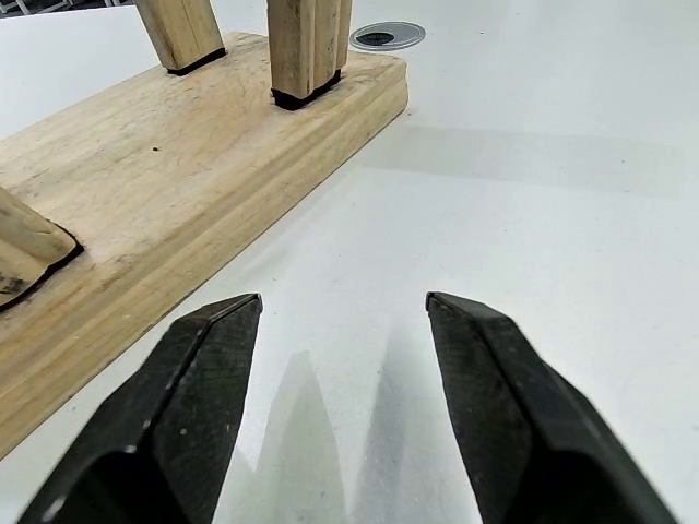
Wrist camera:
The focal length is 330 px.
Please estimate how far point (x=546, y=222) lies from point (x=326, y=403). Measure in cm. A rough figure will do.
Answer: ~12 centimeters
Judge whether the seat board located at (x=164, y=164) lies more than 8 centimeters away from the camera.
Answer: yep
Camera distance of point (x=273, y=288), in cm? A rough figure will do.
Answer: ~13 centimeters
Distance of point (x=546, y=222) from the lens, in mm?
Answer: ~139 millimeters
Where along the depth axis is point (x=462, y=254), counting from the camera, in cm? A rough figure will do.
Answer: ~13 centimeters
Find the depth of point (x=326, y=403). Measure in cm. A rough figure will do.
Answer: ~10 centimeters
